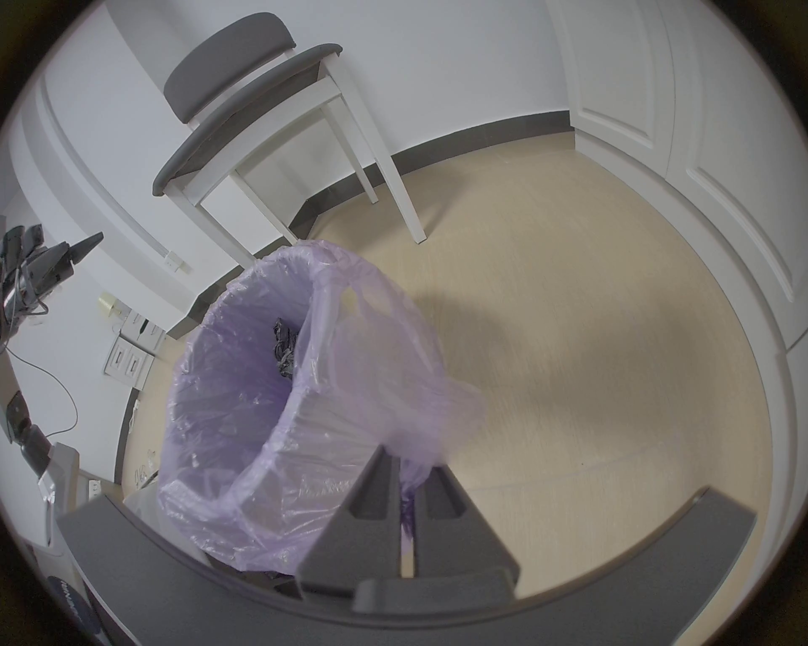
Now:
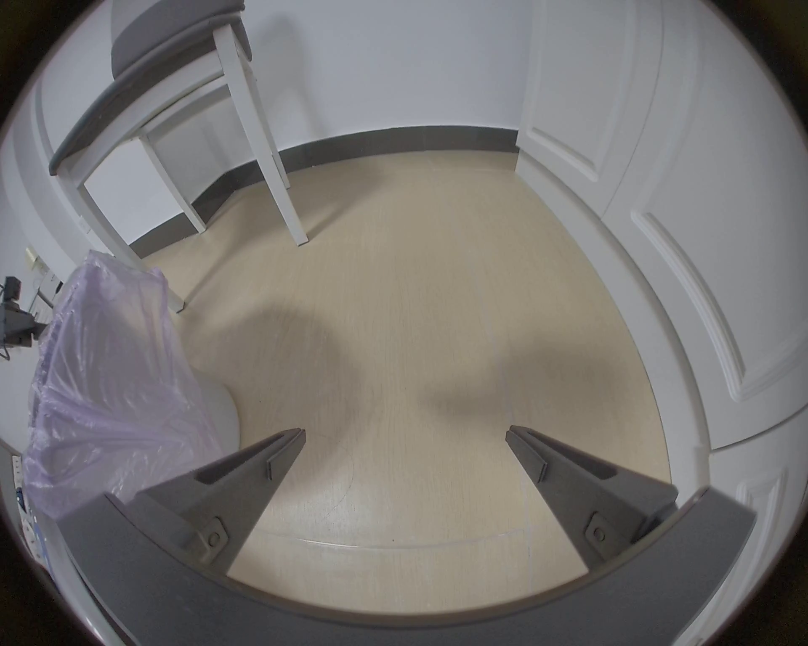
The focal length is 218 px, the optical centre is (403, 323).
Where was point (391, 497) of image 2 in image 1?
[575, 426]
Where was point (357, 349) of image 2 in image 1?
[514, 313]
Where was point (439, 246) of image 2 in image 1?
[546, 224]
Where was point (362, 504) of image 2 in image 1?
[552, 438]
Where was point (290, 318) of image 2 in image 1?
[440, 300]
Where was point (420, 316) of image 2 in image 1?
[555, 279]
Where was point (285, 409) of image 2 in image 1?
[461, 372]
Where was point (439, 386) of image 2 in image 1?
[589, 330]
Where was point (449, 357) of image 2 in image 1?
[588, 307]
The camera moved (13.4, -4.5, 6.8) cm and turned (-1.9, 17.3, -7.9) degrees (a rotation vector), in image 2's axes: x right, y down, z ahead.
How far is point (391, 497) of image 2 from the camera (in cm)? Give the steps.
Same point in image 1: (575, 426)
Lens distortion: too large to triangulate
Depth by eye ≈ 19.6 cm
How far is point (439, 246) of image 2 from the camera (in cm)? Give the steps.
Same point in image 1: (546, 224)
Lens distortion: too large to triangulate
Depth by eye ≈ 38.3 cm
